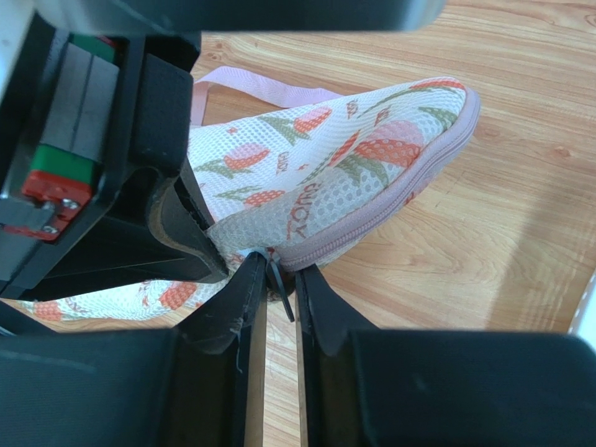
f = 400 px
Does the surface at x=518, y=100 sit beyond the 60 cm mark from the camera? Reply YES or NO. NO
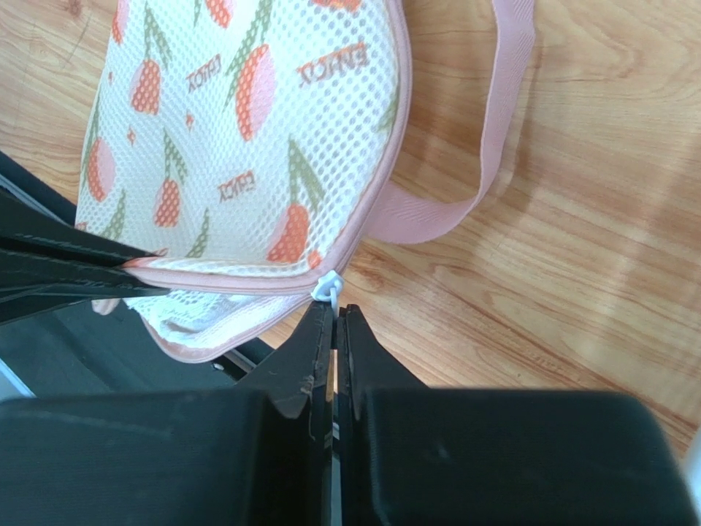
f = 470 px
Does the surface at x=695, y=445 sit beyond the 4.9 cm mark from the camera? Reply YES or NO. YES
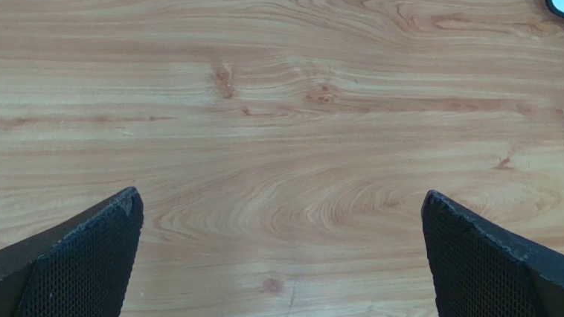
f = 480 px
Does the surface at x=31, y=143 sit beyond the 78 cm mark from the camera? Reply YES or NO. NO
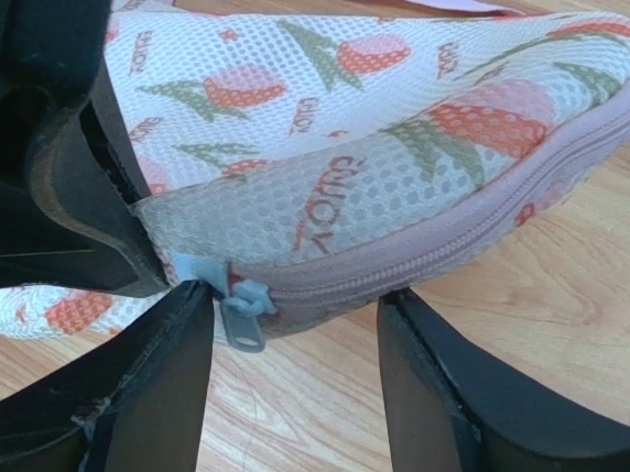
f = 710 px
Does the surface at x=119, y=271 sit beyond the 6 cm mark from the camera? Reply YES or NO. YES
